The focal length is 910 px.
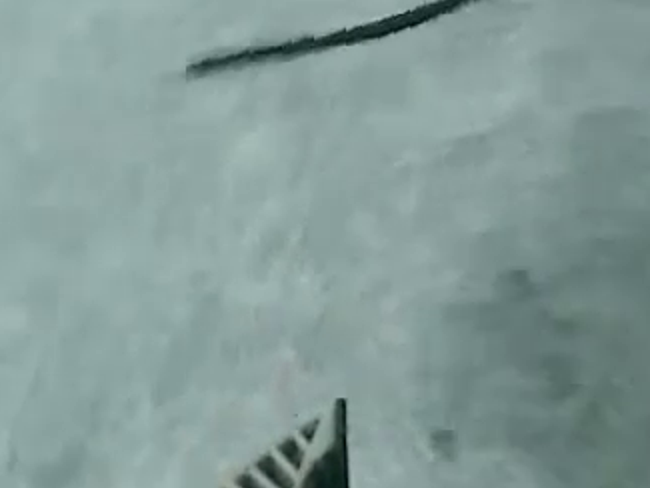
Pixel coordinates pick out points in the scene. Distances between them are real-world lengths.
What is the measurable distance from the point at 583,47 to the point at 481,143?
0.112ft

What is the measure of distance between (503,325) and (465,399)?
0.02 metres

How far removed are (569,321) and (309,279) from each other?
0.206 feet

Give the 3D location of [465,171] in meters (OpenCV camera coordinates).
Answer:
(0.033, -0.017, 0.213)

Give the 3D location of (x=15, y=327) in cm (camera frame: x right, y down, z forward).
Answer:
(-7.5, 2.0, 23.1)

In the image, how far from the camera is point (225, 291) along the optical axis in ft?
0.73

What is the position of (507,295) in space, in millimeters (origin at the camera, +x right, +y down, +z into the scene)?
(43, 12, 209)

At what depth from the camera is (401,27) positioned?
0.729ft

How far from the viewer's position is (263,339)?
220mm

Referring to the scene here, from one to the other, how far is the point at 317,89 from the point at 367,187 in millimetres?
27

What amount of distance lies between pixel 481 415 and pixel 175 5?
12.4 centimetres

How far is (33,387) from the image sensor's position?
229 millimetres

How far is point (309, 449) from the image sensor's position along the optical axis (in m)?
0.12

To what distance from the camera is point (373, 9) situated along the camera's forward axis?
0.22 meters

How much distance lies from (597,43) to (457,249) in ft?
0.20

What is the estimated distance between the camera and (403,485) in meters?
0.21

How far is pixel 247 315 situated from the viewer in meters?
0.22

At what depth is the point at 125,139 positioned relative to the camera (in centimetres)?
23.3
